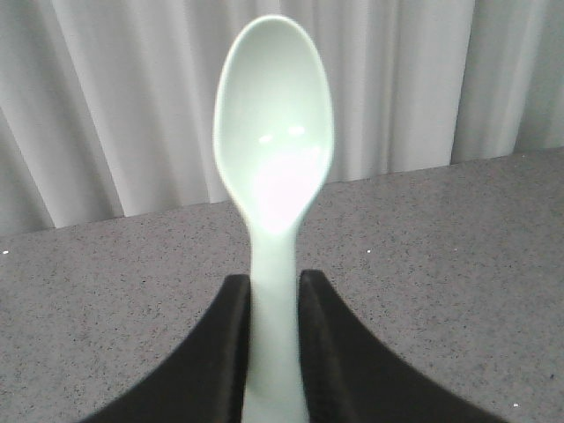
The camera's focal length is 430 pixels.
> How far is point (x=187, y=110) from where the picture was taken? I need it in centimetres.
68.6 centimetres
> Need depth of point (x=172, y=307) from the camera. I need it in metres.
0.580 metres
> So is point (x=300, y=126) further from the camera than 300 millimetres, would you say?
no
